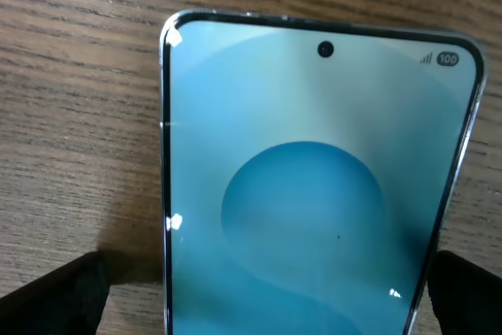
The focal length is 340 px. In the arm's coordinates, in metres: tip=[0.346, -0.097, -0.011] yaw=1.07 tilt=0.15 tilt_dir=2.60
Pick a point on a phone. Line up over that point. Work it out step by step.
Phone: pixel (288, 309)
Going straight down, the gripper lands at: (269, 268)
Gap right in the image: about 0.006 m
Gap up in the image: about -0.011 m
Image right, in the arm's axes = (cos(yaw), sin(yaw)) = (cos(1.07), sin(1.07)) = (0.480, 0.877)
Image up, in the arm's axes = (-sin(yaw), cos(yaw)) = (-0.877, 0.480)
Move = gap right * image right + gap up * image up = 0.006 * (0.480, 0.877) + (-0.011) * (-0.877, 0.480) = (0.013, 0.000) m
New position = tip + move = (0.346, -0.097) + (0.013, 0.000) = (0.359, -0.097) m
Distance to move = sqrt(0.013^2 + 0.000^2) = 0.013 m
Lined up before the move (within 0.02 m)? 0.013 < 0.02, so yes
